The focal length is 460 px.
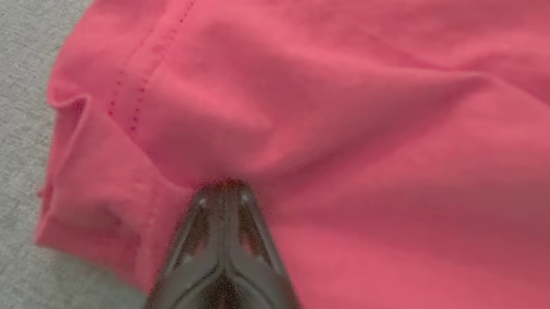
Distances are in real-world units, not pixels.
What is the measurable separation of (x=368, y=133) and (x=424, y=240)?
2.2 cm

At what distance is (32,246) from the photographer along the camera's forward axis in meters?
0.099

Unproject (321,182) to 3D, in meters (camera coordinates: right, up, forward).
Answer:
(0.009, -0.006, 0.093)

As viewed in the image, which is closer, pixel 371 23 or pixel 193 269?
pixel 193 269

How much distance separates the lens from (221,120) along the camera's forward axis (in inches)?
3.66

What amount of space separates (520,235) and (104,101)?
84mm

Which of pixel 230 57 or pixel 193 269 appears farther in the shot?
pixel 230 57

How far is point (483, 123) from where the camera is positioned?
0.088m

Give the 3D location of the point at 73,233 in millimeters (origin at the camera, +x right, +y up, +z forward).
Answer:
(-43, -17, 92)

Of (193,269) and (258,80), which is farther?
(258,80)

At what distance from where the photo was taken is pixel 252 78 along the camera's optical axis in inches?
3.77

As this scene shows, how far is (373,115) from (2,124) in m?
0.097

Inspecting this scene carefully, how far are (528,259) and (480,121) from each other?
26mm

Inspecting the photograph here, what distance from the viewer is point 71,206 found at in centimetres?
8.7

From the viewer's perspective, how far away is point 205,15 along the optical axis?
0.339 ft

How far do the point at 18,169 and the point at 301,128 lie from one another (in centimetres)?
7.4

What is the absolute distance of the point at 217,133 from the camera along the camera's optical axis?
93 millimetres

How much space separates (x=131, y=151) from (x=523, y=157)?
0.236 ft

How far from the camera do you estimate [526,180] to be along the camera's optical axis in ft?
0.274

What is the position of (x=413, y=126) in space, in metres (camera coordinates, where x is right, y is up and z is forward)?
(0.026, 0.005, 0.091)

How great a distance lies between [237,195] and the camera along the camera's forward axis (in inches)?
3.58
